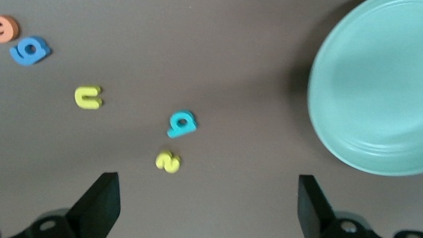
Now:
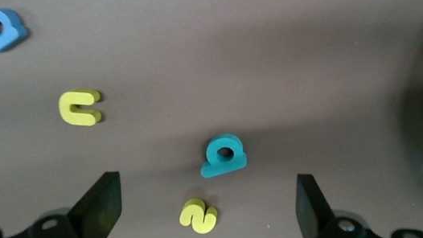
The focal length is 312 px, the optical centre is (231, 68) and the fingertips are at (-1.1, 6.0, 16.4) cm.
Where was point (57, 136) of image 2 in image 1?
[74, 116]
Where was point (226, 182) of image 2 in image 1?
[184, 140]
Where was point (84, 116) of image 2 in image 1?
[91, 103]
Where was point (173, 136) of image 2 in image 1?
[149, 112]
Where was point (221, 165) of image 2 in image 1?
[180, 130]
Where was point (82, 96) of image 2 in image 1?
[89, 90]
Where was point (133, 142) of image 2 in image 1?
[123, 117]
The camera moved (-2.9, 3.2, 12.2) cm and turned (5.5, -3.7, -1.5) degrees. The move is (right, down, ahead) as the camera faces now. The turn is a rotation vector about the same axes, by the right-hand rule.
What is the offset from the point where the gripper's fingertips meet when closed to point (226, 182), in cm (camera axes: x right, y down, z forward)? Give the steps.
In image 1: (184, 140)
Lens distortion: small
With the camera's turn undone = (184, 140) rotated by (-5.5, 3.7, 1.5) degrees = (201, 171)
Shift in x = 201 - 226 = -25 px
Pixels from centre = 201 - 231 = -30 px
Depth = (focal length × move right - pixels from centre × move ahead) / shift = (312 × (-2.9) - (-30) × 12.2) / (-25) = (-904.8 - (-366)) / (-25) = -538.8 / (-25) = 21.6 cm
Right of the camera = (x - centre x) × depth / focal length = (226 - 231) × 21.6 / 312 = -0.3 cm
Down from the camera = (y - centre y) × depth / focal length = (182 - 68) × 21.6 / 312 = 7.9 cm
Offset = (right, down, depth) - fingertips = (-0.3, 7.9, 21.6) - (-1.1, 6.0, 16.4) = (0.8, 1.9, 5.2) cm
Between the fingers? no
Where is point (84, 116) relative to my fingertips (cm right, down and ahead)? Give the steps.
In image 1: (91, 103)
Lens distortion: small
With the camera's turn undone = (91, 103) rotated by (-5.5, 3.7, 1.5) degrees = (111, 129)
Shift in x = 111 - 84 = 27 px
Pixels from centre = 111 - 231 = -120 px
Depth = (focal length × move right - pixels from centre × move ahead) / shift = (312 × (-2.9) - (-120) × 12.2) / 27 = (-904.8 - (-1464)) / 27 = 559.2 / 27 = 20.7 cm
Right of the camera = (x - centre x) × depth / focal length = (84 - 231) × 20.7 / 312 = -9.8 cm
Down from the camera = (y - centre y) × depth / focal length = (116 - 68) × 20.7 / 312 = 3.2 cm
Offset = (right, down, depth) - fingertips = (-9.8, 3.2, 20.7) - (-1.1, 6.0, 16.4) = (-8.7, -2.8, 4.3) cm
Between the fingers? no
